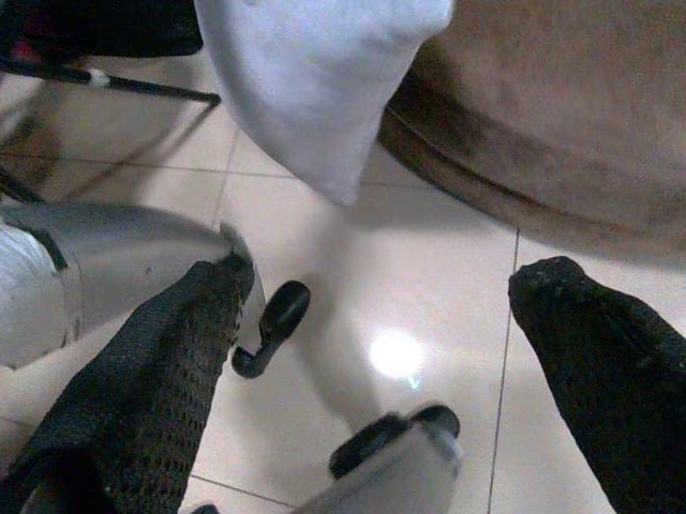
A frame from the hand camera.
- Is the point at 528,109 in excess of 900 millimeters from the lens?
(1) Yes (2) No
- (2)
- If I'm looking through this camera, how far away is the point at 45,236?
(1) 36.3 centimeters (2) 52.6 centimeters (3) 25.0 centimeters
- (3)
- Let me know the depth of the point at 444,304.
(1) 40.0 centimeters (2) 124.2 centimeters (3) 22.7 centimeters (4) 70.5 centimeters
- (4)
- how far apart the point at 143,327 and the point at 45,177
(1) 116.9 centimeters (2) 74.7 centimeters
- (1)
